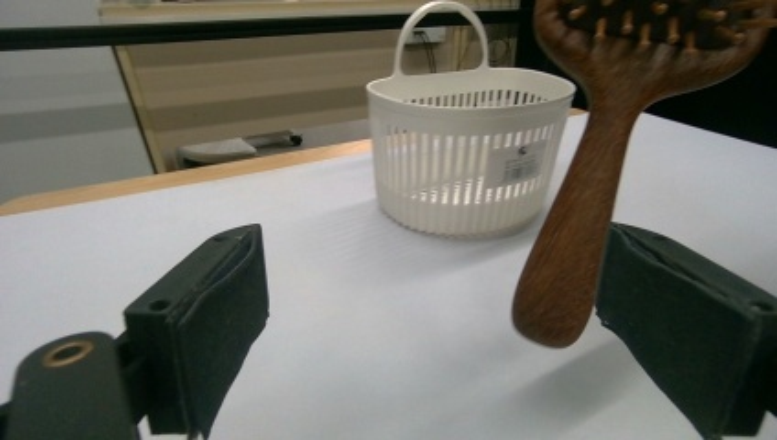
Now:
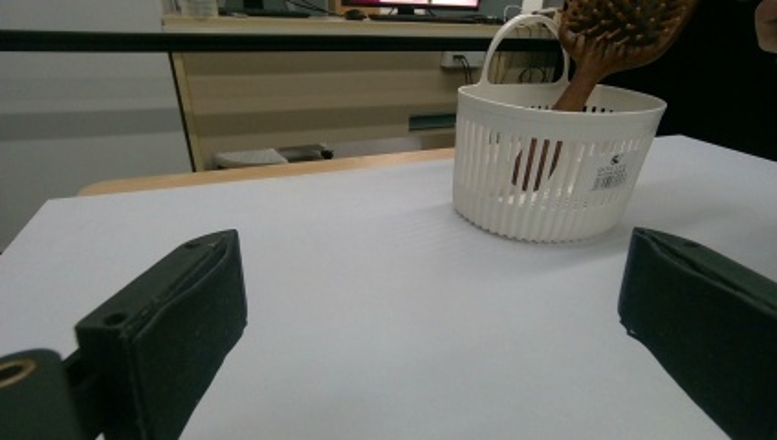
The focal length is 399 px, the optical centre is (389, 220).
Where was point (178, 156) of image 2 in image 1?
[134, 155]
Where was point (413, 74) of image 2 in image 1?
[373, 53]
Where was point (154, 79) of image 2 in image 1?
[100, 74]
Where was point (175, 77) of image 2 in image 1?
[121, 71]
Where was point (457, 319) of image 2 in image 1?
[360, 327]
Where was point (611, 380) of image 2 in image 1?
[499, 380]
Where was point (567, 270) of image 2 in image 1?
[480, 264]
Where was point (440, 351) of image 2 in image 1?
[337, 362]
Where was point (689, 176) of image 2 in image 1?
hidden
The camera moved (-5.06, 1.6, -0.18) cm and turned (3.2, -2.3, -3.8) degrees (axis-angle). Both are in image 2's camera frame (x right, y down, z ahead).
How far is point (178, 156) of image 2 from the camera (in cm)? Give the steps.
In image 1: (134, 155)
Lens distortion: small
Without the rotation = (134, 155) rotated by (-3.2, 2.3, 3.8) degrees = (162, 163)
Disparity in x = 162 - 178 = -16 px
Pixels from centre = 162 - 389 = -227 px
Depth = (focal length · move right - pixels from centre · move ahead) / disparity = (399 · (-5.06) - (-227) · (-0.18)) / (-16) = (-2018.94 - 40.86) / (-16) = -2059.8 / (-16) = 128.7 cm
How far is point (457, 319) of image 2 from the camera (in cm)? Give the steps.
In image 1: (360, 327)
Lens distortion: small
Without the rotation = (360, 327) rotated by (-3.2, 2.3, 3.8) degrees = (368, 349)
Disparity in x = 368 - 457 = -89 px
Pixels from centre = 368 - 389 = -21 px
Depth = (focal length · move right - pixels from centre · move ahead) / disparity = (399 · (-5.06) - (-21) · (-0.18)) / (-89) = (-2018.94 - 3.78) / (-89) = -2022.72 / (-89) = 22.7 cm
